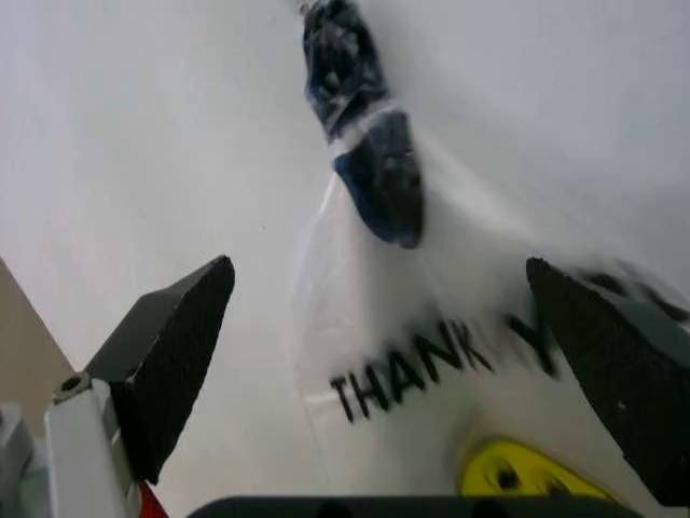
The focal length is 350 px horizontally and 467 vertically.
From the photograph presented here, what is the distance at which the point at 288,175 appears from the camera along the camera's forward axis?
0.28m

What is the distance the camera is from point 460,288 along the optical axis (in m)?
0.21

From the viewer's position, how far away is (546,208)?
0.632 feet

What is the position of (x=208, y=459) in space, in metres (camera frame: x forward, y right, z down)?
(0.540, -0.208, 0.229)

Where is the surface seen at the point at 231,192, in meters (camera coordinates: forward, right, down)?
(0.313, -0.100, -0.046)

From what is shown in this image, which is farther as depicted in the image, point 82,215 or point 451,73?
point 82,215

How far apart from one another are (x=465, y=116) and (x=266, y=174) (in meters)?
0.16

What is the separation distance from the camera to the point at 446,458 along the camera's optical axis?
256 mm

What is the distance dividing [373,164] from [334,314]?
0.329ft

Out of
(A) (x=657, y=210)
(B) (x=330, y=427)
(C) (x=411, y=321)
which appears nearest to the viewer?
(A) (x=657, y=210)

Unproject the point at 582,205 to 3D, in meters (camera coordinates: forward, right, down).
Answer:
(0.190, 0.131, -0.023)

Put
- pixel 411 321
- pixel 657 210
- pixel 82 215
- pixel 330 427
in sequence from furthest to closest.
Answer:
pixel 82 215 → pixel 330 427 → pixel 411 321 → pixel 657 210

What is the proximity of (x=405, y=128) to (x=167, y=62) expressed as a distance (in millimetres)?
221

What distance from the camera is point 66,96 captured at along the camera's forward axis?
376 mm

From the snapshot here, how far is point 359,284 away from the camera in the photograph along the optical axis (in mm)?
249

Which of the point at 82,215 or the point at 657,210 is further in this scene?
the point at 82,215

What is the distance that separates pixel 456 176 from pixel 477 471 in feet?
0.52

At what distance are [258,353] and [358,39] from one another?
0.27 metres

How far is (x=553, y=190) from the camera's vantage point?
0.19 meters

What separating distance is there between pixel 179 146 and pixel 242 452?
0.32 m

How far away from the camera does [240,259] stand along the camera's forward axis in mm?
339

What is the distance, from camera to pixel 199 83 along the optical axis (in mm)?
286

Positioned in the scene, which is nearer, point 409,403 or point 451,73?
point 451,73
